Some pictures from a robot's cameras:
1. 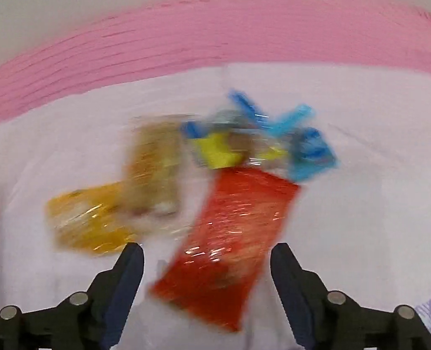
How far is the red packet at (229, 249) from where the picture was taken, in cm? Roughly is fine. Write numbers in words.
Seventeen centimetres
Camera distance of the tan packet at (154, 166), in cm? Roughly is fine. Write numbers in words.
Twenty centimetres
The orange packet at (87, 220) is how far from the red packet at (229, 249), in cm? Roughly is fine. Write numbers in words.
Twelve centimetres
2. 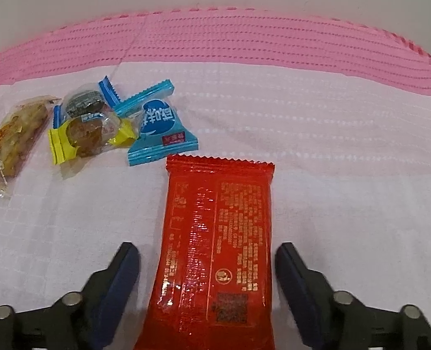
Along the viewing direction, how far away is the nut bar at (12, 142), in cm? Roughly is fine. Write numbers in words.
Sixteen centimetres
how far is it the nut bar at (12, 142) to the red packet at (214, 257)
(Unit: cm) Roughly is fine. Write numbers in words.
Eighteen centimetres
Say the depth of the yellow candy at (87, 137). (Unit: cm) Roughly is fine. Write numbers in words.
Sixteen centimetres
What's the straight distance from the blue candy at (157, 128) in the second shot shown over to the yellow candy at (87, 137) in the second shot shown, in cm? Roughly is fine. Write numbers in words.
Five centimetres
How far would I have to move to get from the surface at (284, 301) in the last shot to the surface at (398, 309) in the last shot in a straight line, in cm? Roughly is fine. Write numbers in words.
Seven centimetres
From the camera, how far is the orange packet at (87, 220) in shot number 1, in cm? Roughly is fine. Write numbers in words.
Nineteen centimetres
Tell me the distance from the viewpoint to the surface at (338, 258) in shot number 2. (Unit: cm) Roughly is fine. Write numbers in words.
Thirteen centimetres
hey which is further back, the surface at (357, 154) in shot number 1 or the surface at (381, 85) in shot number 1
The surface at (381, 85) in shot number 1
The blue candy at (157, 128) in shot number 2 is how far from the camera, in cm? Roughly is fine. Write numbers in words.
Seventeen centimetres
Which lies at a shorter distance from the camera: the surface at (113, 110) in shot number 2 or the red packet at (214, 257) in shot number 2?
The red packet at (214, 257) in shot number 2
